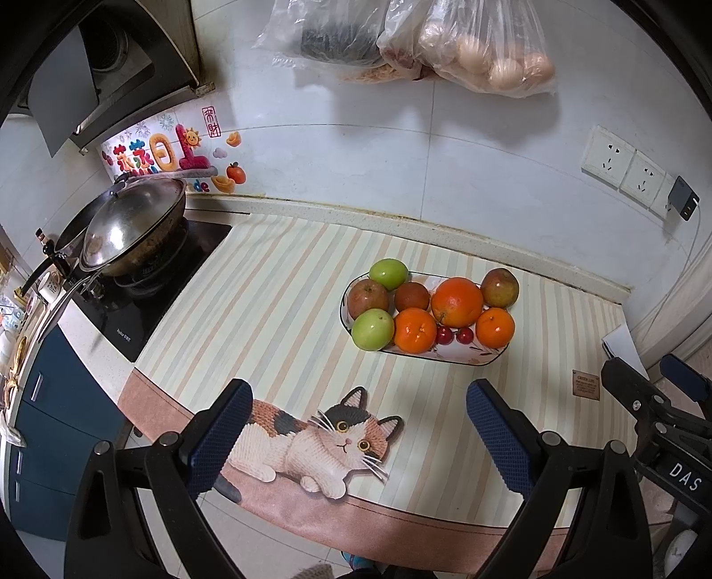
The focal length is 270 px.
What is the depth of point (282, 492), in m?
0.290
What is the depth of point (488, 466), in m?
0.297
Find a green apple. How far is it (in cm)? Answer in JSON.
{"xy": [372, 332], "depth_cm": 34.8}
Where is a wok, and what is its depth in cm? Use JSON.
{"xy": [129, 228], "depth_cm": 39.0}
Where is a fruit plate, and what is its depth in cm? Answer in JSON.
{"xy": [473, 354], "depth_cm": 38.9}
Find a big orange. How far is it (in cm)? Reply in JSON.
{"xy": [456, 302], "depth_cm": 37.4}
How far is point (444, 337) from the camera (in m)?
0.391
